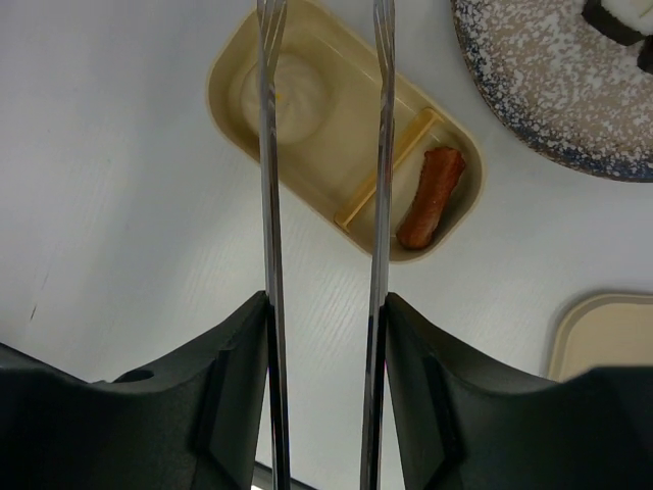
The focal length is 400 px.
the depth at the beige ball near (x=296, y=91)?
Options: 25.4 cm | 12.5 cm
25.4 cm
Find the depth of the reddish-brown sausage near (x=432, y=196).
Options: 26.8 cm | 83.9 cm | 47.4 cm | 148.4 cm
26.8 cm
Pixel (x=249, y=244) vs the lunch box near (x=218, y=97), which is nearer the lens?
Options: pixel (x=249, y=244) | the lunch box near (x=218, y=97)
the lunch box near (x=218, y=97)
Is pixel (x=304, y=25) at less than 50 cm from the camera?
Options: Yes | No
Yes
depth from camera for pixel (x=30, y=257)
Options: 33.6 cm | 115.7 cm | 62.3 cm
33.6 cm
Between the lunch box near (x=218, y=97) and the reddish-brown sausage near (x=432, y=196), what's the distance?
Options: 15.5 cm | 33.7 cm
15.5 cm
